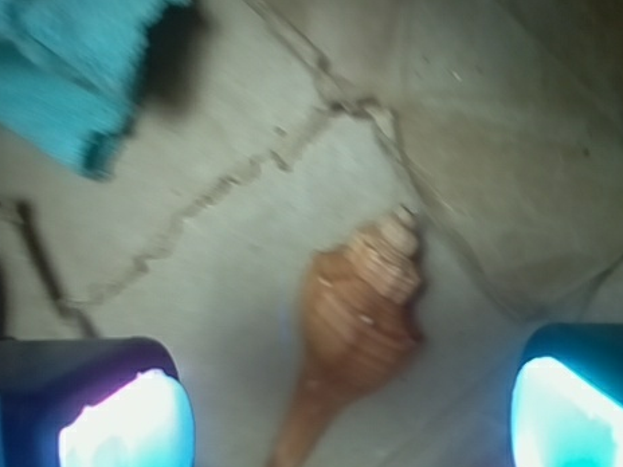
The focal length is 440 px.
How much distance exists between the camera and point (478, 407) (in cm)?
12.0

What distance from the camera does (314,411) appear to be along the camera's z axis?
0.382 feet

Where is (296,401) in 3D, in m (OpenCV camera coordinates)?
(-0.004, 0.045, 0.119)

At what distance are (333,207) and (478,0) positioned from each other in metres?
0.073

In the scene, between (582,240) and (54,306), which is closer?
(582,240)

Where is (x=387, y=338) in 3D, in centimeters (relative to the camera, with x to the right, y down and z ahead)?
(1.7, 2.4, 10.2)

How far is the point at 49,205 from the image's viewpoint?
140 mm

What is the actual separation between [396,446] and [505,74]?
0.359 feet

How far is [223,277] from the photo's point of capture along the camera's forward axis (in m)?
0.133

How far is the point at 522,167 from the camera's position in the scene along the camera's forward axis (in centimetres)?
11.7

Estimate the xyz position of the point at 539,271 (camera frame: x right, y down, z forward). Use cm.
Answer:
(6.0, 1.0, 11.4)

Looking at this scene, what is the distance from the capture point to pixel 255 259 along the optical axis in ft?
0.432

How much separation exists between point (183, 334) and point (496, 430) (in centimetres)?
9.3

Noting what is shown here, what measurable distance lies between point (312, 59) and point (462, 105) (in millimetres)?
44

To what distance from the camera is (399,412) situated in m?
0.124

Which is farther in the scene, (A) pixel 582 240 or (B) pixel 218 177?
(B) pixel 218 177

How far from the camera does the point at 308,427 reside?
0.393 ft

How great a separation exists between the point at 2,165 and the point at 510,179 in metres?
0.156

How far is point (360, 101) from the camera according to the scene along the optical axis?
0.125 metres

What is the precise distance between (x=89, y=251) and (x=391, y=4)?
11.7 cm
